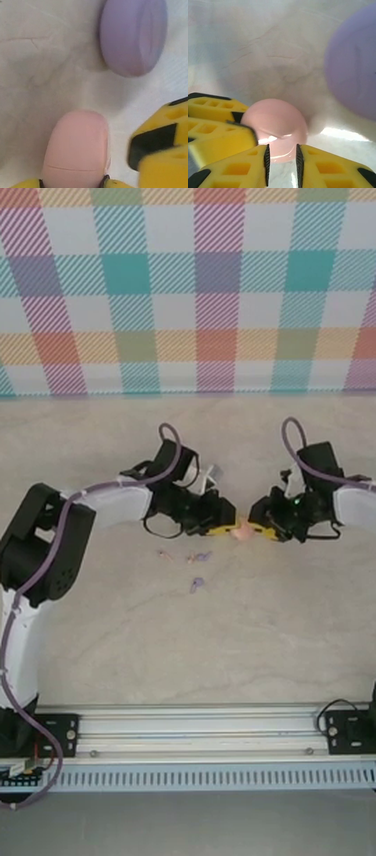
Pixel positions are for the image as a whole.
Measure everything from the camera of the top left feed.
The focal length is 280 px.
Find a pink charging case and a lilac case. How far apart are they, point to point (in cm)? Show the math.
Pink charging case: pixel (76, 154), depth ≈ 8.5 cm
Lilac case: pixel (133, 27), depth ≈ 12.5 cm
Offset across the image ≈ 5.5 cm
Depth offset = 12.5 - 8.5 = 4.0 cm
Total distance = √(offset across the image² + depth offset²) = √(5.5² + 4.0²) = 6.8 cm
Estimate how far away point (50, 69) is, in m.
0.114
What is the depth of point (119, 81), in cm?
16.3
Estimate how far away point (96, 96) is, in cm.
14.5
